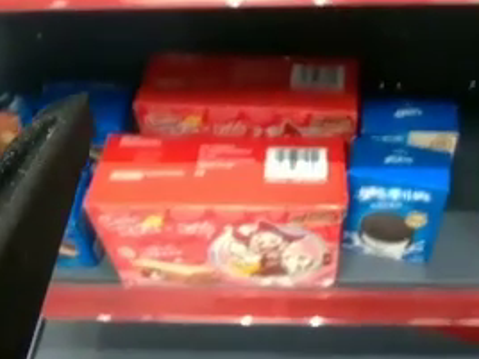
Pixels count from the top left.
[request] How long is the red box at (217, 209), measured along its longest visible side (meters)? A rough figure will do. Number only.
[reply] 0.24
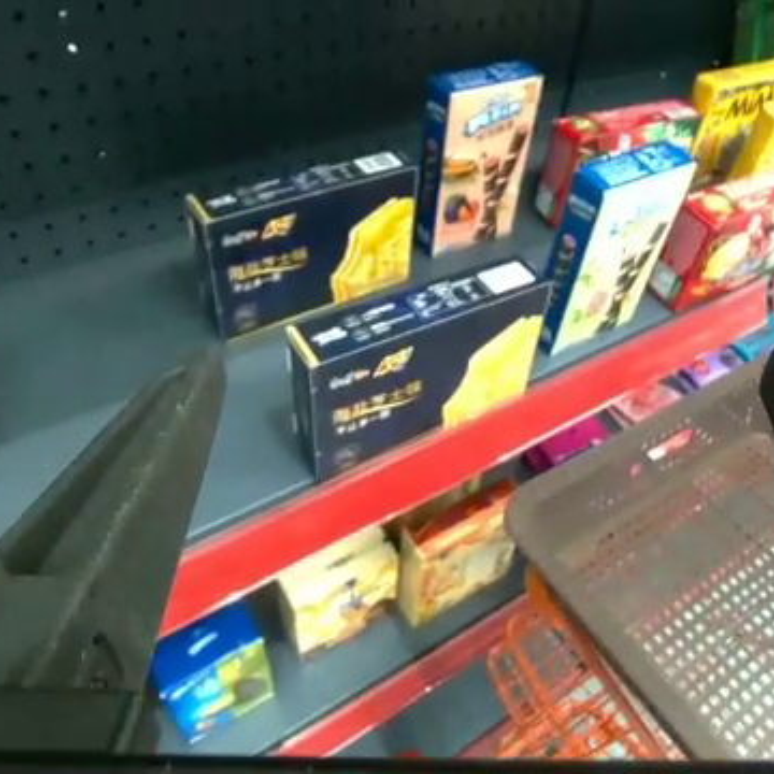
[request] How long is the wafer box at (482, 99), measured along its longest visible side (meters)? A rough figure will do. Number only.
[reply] 0.16
